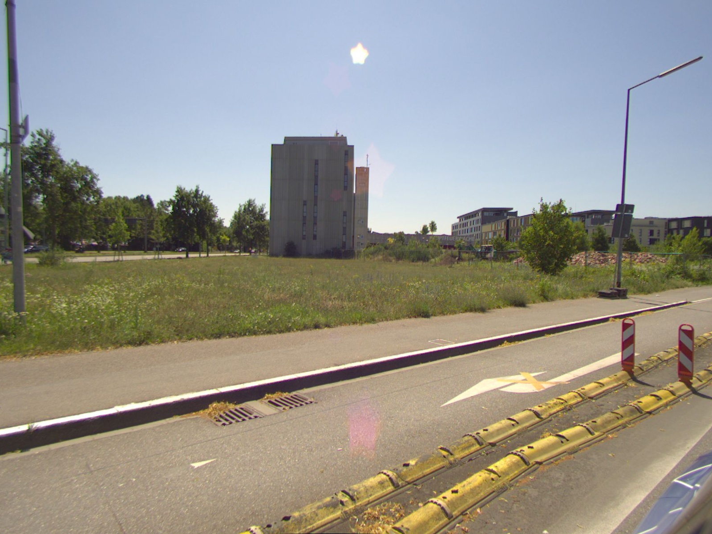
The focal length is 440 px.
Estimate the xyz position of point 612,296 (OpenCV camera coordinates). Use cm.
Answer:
(946, 104, 1686)

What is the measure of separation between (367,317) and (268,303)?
2.24 meters

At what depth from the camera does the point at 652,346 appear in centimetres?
831

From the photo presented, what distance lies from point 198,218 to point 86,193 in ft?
91.5

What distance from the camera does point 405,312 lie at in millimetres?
10074

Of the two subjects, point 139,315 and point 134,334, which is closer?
point 134,334

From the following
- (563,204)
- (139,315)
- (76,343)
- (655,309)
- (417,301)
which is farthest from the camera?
(563,204)

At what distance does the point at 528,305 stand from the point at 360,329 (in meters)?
6.86

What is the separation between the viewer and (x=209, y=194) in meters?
74.1

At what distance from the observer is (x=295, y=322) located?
26.6ft

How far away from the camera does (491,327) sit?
915 centimetres

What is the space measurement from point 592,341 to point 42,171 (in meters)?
40.1

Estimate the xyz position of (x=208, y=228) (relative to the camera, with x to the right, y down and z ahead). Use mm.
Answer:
(-24738, -6311, 72947)

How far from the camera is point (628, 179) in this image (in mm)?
18900

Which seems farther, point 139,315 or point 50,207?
point 50,207

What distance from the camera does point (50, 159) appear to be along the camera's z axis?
35.7 m

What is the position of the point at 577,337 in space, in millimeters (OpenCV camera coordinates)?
(4432, 1354, 9138)

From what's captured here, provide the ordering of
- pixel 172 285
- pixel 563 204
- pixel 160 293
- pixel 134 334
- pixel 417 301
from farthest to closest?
pixel 563 204 > pixel 172 285 > pixel 160 293 > pixel 417 301 > pixel 134 334

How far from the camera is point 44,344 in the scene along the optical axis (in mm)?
5859

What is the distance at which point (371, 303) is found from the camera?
35.4 ft

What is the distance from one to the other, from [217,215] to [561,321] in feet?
232

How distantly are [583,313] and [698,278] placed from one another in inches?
975

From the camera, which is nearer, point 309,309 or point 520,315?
point 309,309
